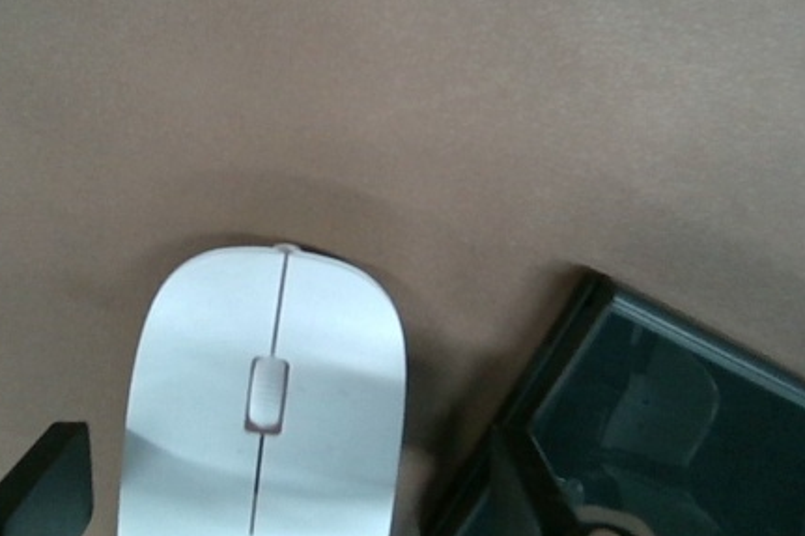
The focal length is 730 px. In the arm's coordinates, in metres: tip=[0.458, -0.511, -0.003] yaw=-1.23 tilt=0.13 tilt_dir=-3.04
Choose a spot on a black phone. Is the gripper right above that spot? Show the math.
Black phone: at (686, 460)
Spot straight below the gripper: (291, 479)
Gap right in the image ≈ 0.084 m
Gap up in the image ≈ 0.010 m
Image right, in the arm's axes = (cos(yaw), sin(yaw)) = (cos(-1.23), sin(-1.23)) = (0.334, -0.942)
Image up, in the arm's axes = (-sin(yaw), cos(yaw)) = (0.942, 0.334)
Move = gap right * image right + gap up * image up = 0.084 * (0.334, -0.942) + 0.010 * (0.942, 0.334) = (0.037, -0.076) m
Target = tip + move = (0.458, -0.511) + (0.037, -0.076) = (0.495, -0.587) m
Length of the move = sqrt(0.037^2 + (-0.076)^2) = 0.085 m
Lined up (within 0.02 m)? 0.085 >= 0.02, so no
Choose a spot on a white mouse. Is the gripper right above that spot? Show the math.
White mouse: at (260, 441)
Spot straight below the gripper: (291, 479)
Gap right in the image ≈ -0.003 m
Gap up in the image ≈ 0.022 m
Image right, in the arm's axes = (cos(yaw), sin(yaw)) = (cos(-1.23), sin(-1.23)) = (0.334, -0.942)
Image up, in the arm's axes = (-sin(yaw), cos(yaw)) = (0.942, 0.334)
Move = gap right * image right + gap up * image up = -0.003 * (0.334, -0.942) + 0.022 * (0.942, 0.334) = (0.020, 0.010) m
Target = tip + move = (0.458, -0.511) + (0.020, 0.010) = (0.478, -0.501) m
Length of the move = sqrt(0.020^2 + 0.010^2) = 0.022 m
Lined up (within 0.02 m)? 0.022 >= 0.02, so no
